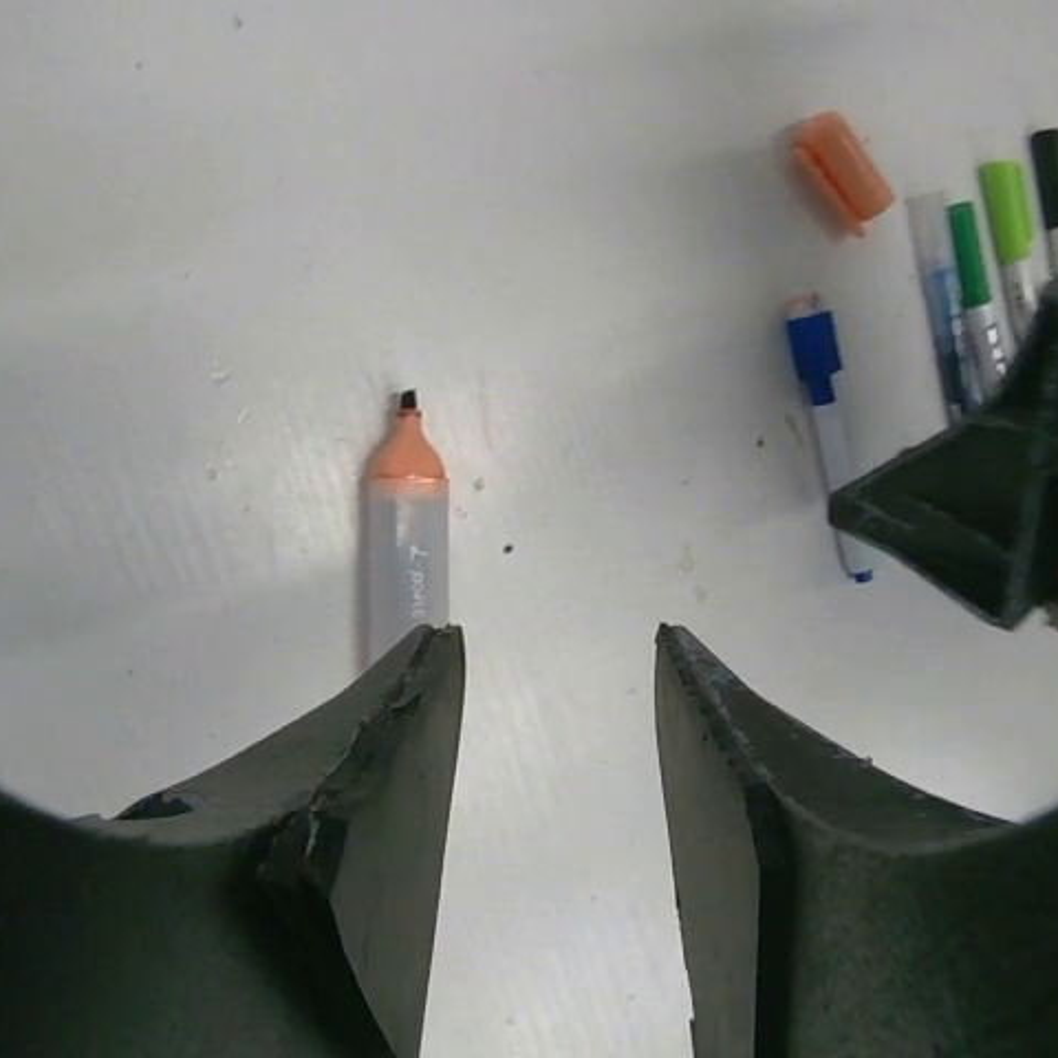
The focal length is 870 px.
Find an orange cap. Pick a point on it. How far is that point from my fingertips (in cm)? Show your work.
Where the fingertips would meet: at (557, 642), depth: about 14.9 cm
Orange cap: at (832, 155), depth: about 30.4 cm
Forward = object depth - fingertip depth = 30.4 - 14.9 = 15.5 cm
Right of the fingertips: about 9.7 cm
Down from the fingertips: about -15.3 cm
Straight-line distance = sqrt(forward^2 + right^2 + down^2) = sqrt(15.5^2 + 9.7^2 + (-15.3)^2) = 23.8 cm
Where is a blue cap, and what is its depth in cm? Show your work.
Location: (812, 331)
Edges: (807, 313), (825, 404)
Size in the image = sqrt((825 - 807)^2 + (404 - 313)^2) = 93 px
Real size: about 3.4 cm
Distance from the camera = focal length * real size / size in the image = 870 * 3.4 / 93 = 31.8 cm
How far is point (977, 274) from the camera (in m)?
0.35
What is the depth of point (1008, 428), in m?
0.24
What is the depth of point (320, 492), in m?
0.25
